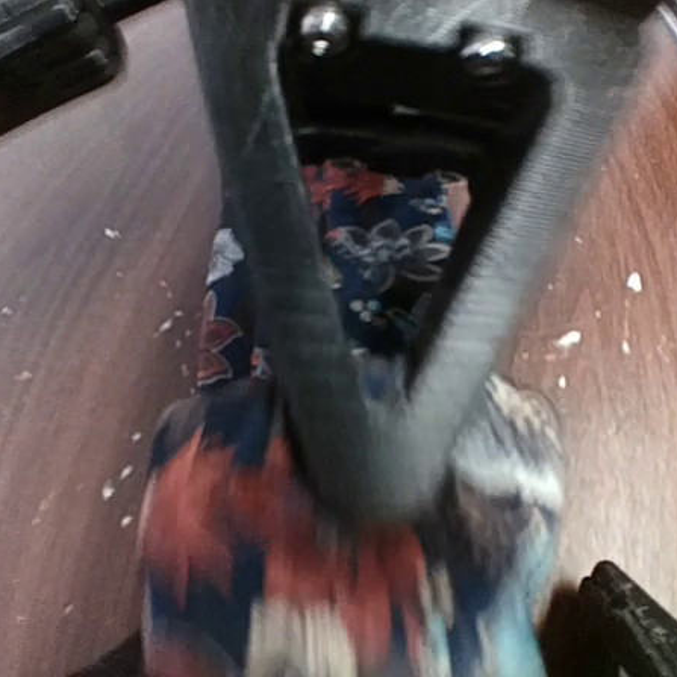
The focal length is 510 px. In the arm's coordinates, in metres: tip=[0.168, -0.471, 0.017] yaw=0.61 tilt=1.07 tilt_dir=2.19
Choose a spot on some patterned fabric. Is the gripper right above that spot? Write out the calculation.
Patterned fabric: pixel (249, 605)
Where the gripper would land: (413, 592)
Gap right in the image ≈ -0.018 m
Gap up in the image ≈ -0.010 m
Image right, in the arm's axes = (cos(yaw), sin(yaw)) = (cos(0.61), sin(0.61)) = (0.820, 0.573)
Image up, in the arm's axes = (-sin(yaw), cos(yaw)) = (-0.573, 0.820)
Move = gap right × image right + gap up × image up = -0.018 × (0.820, 0.573) + (-0.010) × (-0.573, 0.820) = (-0.009, -0.019) m
Target = tip + move = (0.168, -0.471) + (-0.009, -0.019) = (0.159, -0.490) m
Length of the move = √((-0.009)² + (-0.019)²) = 0.021 m
Lined up (within 0.02 m)? 0.021 ≥ 0.02, so no
